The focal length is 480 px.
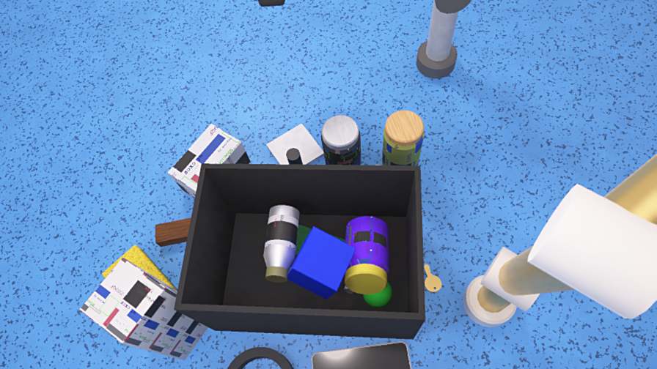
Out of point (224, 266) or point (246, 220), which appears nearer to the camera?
point (224, 266)

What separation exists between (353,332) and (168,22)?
752 millimetres

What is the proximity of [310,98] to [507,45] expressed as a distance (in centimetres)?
39.4

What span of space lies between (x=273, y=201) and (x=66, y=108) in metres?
0.496

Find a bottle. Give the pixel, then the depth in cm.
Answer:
(281, 241), 65.2 cm

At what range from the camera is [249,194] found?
2.401 feet

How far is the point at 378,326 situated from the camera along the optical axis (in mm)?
613

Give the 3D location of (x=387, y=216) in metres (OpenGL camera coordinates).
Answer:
(0.097, -0.052, -0.784)

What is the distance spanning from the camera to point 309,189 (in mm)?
703

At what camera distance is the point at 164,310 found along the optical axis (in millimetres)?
581

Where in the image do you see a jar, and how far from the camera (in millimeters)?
(341, 141), 732 millimeters

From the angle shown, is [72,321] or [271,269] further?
[72,321]

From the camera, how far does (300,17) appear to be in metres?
0.991

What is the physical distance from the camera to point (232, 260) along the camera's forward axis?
30.42 inches

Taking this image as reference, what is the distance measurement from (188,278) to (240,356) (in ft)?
0.531

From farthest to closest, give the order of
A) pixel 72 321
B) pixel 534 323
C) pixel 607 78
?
pixel 607 78 → pixel 72 321 → pixel 534 323

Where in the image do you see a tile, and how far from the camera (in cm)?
(298, 141), 85.1 cm

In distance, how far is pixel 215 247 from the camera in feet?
2.316

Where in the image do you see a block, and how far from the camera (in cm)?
[321, 263], 61.4 cm

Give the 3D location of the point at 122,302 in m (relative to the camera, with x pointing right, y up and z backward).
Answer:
(-0.239, -0.137, -0.553)

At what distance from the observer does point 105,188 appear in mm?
852
